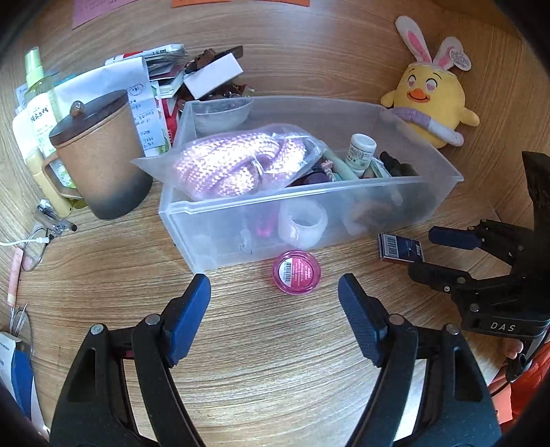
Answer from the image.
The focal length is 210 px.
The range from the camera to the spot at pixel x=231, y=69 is 21.1 cm.
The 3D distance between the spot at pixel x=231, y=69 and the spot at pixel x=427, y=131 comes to 31.6 cm.
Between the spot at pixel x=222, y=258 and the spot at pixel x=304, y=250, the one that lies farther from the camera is the spot at pixel x=304, y=250.
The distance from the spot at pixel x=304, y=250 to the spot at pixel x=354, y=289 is 7.8 cm.
